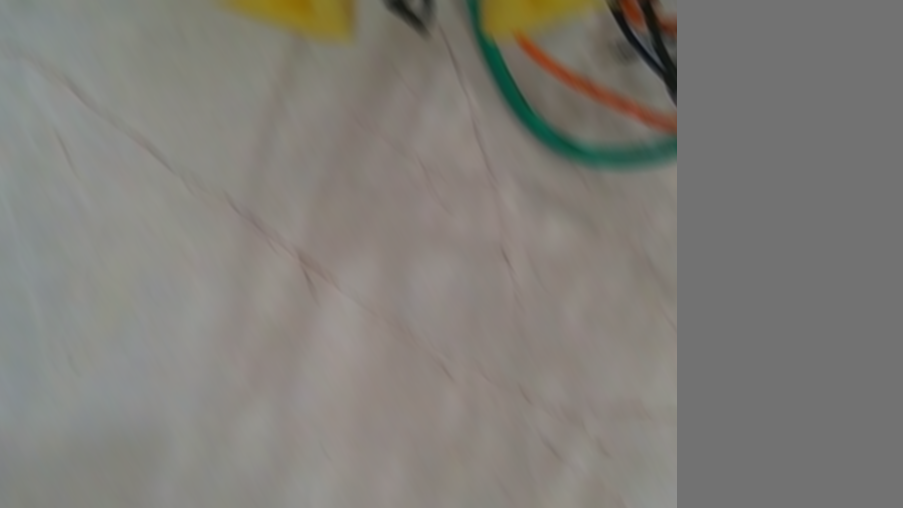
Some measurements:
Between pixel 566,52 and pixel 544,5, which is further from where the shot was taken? Probably pixel 566,52.
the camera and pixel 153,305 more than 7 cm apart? yes
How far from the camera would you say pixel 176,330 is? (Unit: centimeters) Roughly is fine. Pixel 176,330 sits about 13 cm away.
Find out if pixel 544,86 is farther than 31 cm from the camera no
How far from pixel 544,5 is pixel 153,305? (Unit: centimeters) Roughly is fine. 8 cm or so.
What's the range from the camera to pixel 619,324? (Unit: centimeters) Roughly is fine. 14 cm from the camera.
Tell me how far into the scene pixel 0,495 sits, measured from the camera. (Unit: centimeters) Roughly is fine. Looks like 13 cm.
